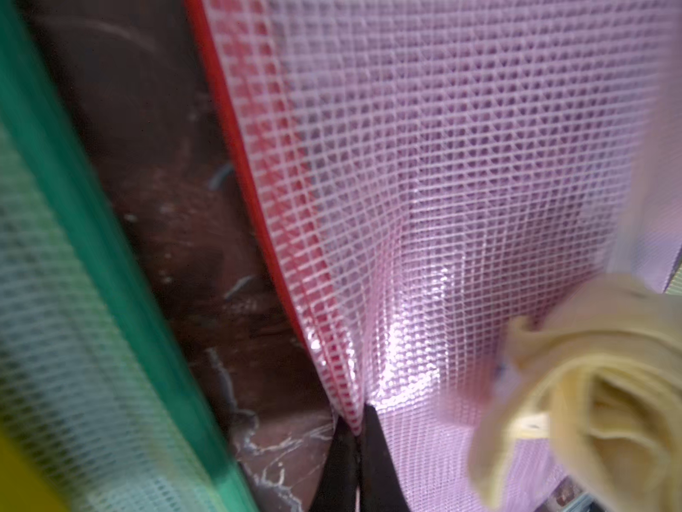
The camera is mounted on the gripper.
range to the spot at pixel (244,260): 72 millimeters
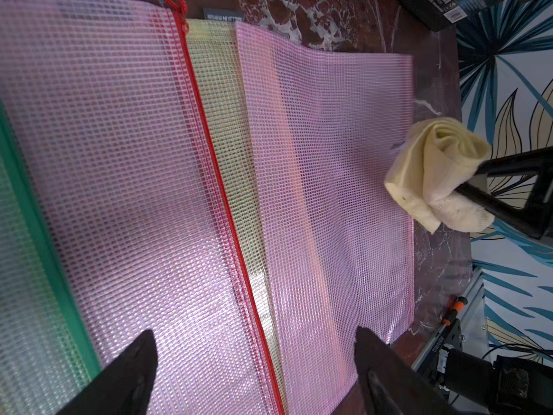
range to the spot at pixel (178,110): 149 millimeters
